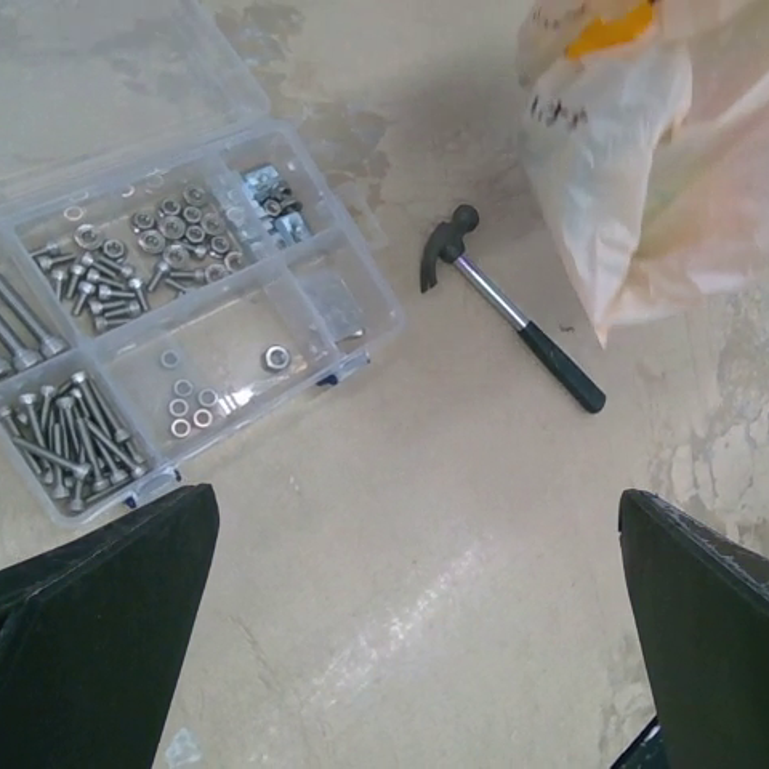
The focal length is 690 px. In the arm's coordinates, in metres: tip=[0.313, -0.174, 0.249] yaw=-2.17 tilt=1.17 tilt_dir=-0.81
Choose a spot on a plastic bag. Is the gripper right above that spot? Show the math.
Plastic bag: pixel (726, 119)
Going straight down, the gripper lands at: (224, 550)
Offset right in the image ≈ 0.137 m
Offset up in the image ≈ 0.159 m
Image right, in the arm's axes = (cos(yaw), sin(yaw)) = (cos(-2.17), sin(-2.17)) = (-0.564, -0.826)
Image up, in the arm's axes = (-sin(yaw), cos(yaw)) = (0.826, -0.564)
Move = offset right × image right + offset up × image up = 0.137 × (-0.564, -0.826) + 0.159 × (0.826, -0.564) = (0.054, -0.203) m
New position = tip + move = (0.313, -0.174) + (0.054, -0.203) = (0.367, -0.377) m
Length of the move = √(0.054² + (-0.203)²) = 0.210 m
Lined up (within 0.02 m)? 0.210 ≥ 0.02, so no
